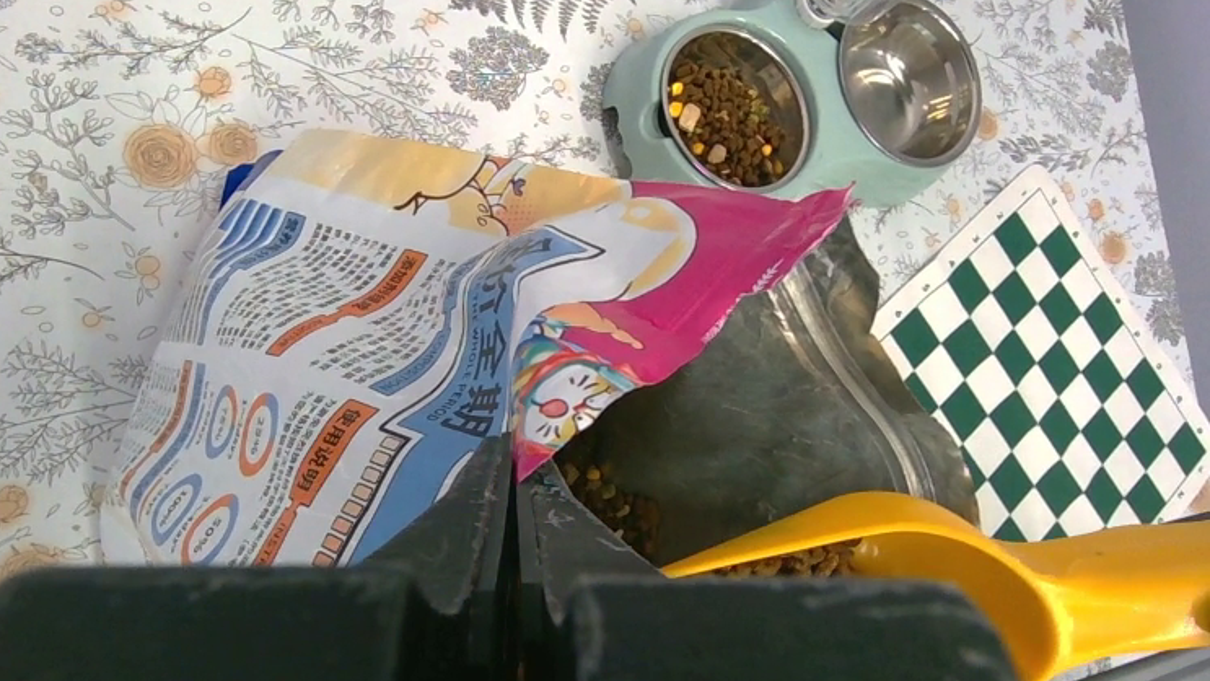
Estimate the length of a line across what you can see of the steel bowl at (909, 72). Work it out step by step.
Physical size ≈ 12.1 cm
Edges: (875, 15), (953, 158)
Size in pixels = √((953 − 875)² + (158 − 15)²) = 163 px
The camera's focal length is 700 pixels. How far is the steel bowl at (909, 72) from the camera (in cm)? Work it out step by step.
Distance from the camera = focal length × physical size / size in pixels = 700 × 12.1 / 163 = 52.0 cm
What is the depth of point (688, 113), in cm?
47.2
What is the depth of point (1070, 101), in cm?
63.9
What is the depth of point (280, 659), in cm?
3.1
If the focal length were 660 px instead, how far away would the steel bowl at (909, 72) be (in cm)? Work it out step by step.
Distance from the camera = focal length × physical size / size in pixels = 660 × 12.1 / 163 = 49.0 cm
